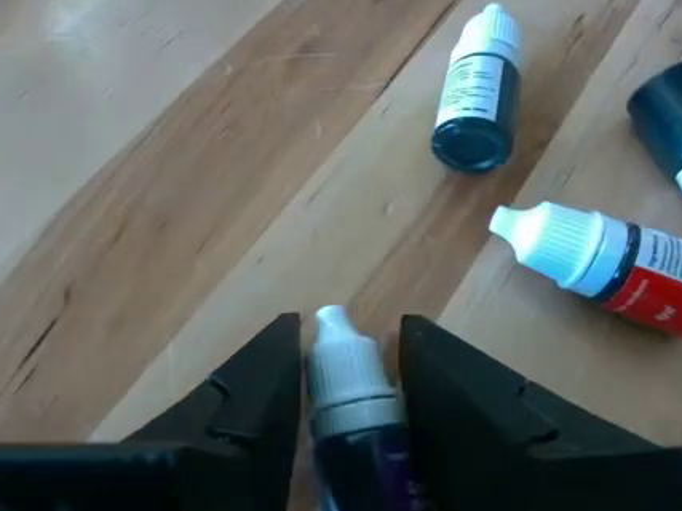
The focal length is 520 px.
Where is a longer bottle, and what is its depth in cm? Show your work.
Position in the image: (358, 423)
Edge pixels: (314, 436), (403, 413)
Size in pixels = sqrt((403 - 314)^2 + (436 - 413)^2) = 92 px
True size: about 1.6 cm
Distance from the camera = focal length * true size / size in pixels = 520 * 1.6 / 92 = 9.0 cm
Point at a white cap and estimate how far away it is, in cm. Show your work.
Position in the image: (489, 37)
Edge pixels: (463, 30), (520, 36)
Size in pixels = sqrt((520 - 463)^2 + (36 - 30)^2) = 57 px
True size: about 1.5 cm
Distance from the camera = focal length * true size / size in pixels = 520 * 1.5 / 57 = 13.7 cm
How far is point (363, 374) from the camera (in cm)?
9.4
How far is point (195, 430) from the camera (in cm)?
6.0
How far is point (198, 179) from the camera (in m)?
0.129
